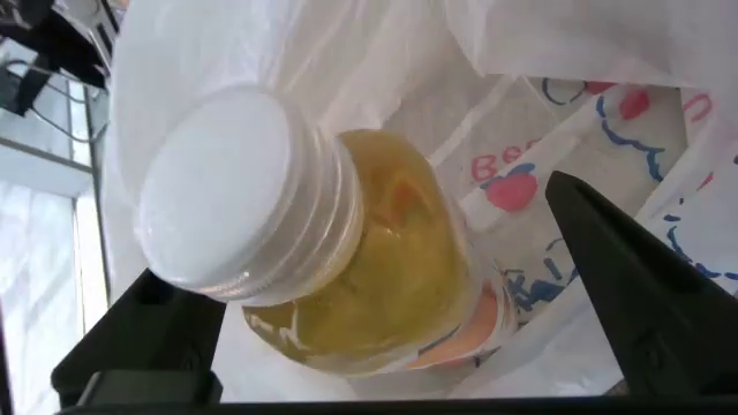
(1) From the viewpoint of this shot, is pixel 418,120 under 0.1 m away? Answer yes or no.
Solution: No
(2) How far away from the viewer does pixel 677,112 sit?
Solution: 0.169 m
(3) please estimate depth for pixel 546,137
Solution: 0.202 m
(4) How far back from the lens is pixel 487,234?
Solution: 0.215 m
